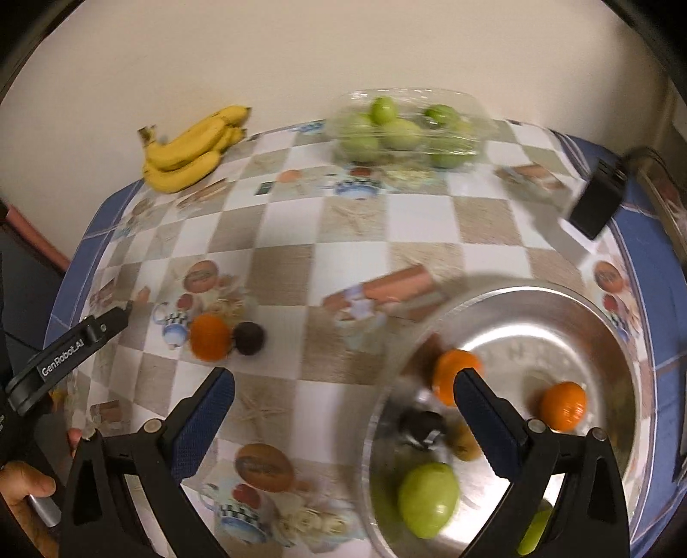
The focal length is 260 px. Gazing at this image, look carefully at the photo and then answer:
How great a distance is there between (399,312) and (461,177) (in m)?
0.17

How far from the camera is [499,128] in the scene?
28.1 cm

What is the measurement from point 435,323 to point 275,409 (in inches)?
5.26

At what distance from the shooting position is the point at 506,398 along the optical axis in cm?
15.5

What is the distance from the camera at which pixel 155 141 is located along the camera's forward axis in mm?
318

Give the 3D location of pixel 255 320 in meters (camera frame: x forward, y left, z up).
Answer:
(0.221, 0.076, -0.022)

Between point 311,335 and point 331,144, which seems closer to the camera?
point 311,335

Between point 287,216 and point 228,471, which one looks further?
point 287,216

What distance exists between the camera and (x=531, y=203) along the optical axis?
21.9cm

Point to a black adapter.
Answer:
(597, 202)

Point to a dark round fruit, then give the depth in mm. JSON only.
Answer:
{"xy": [419, 425], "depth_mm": 146}

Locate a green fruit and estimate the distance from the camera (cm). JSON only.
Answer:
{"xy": [427, 498], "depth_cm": 11.2}

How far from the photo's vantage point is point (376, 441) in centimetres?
14.1

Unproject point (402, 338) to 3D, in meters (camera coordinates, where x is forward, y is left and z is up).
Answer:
(0.191, -0.045, -0.032)

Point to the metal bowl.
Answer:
[601, 318]

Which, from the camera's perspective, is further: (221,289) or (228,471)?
(221,289)

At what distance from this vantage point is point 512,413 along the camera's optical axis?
2.65 inches

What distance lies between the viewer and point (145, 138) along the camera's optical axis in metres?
0.31

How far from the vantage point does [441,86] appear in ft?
0.91

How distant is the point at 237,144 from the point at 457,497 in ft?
1.74

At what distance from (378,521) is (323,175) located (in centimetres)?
32.8
